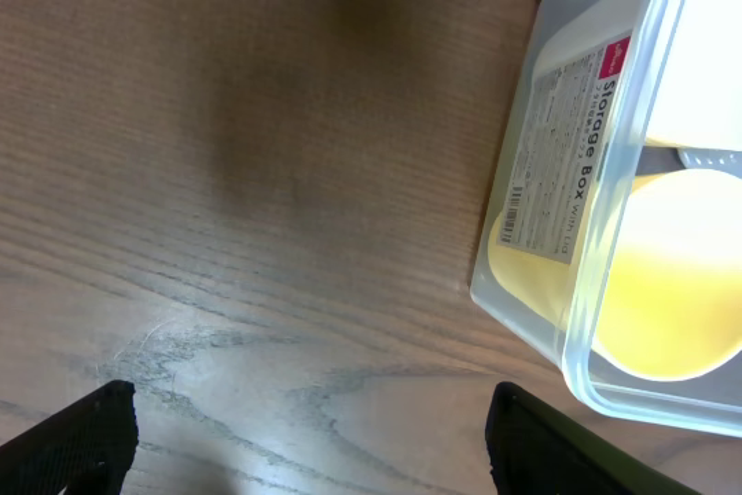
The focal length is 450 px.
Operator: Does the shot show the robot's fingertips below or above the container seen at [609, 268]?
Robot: The robot's fingertips appear below the container seen at [609, 268] in the shot.
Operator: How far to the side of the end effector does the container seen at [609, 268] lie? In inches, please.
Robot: The horizontal offset in the image from the tool tip to the container seen at [609, 268] is 3.7 in to the right.
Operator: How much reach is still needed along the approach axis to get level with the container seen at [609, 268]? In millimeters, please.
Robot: The fingertips would draw even with the container seen at [609, 268] after a forward move of 53 mm.
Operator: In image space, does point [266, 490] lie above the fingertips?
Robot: No.
